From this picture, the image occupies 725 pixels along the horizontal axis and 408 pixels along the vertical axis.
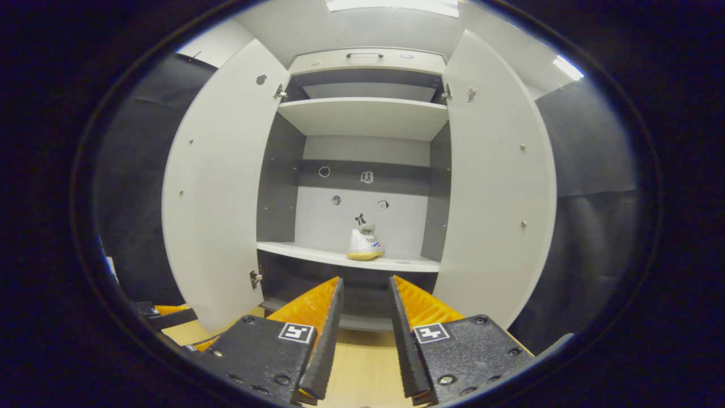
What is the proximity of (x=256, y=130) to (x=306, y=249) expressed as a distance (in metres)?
0.38

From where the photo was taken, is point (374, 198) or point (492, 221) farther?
point (374, 198)

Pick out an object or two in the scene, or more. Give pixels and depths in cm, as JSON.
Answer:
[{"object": "shelved shoe", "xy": [365, 243], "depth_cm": 39.3}]

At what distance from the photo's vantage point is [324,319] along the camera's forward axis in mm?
83

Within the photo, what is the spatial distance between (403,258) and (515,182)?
449 mm

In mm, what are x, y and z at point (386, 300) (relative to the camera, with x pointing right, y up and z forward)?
(71, -334, 512)

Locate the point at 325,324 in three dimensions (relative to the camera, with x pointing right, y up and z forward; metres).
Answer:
(-0.021, -0.071, 0.078)

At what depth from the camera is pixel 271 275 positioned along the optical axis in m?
0.46

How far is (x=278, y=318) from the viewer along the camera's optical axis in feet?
0.25

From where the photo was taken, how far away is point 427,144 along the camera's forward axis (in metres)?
0.62

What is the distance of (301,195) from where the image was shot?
0.66 m

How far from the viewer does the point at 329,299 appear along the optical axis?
108 millimetres

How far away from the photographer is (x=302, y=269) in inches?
24.98

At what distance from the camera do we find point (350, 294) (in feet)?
1.75

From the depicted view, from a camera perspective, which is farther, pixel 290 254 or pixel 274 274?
pixel 274 274

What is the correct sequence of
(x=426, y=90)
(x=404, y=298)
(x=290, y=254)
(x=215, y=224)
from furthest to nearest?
1. (x=426, y=90)
2. (x=290, y=254)
3. (x=215, y=224)
4. (x=404, y=298)

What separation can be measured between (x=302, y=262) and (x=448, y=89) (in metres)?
0.80

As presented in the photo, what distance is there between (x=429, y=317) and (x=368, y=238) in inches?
12.67
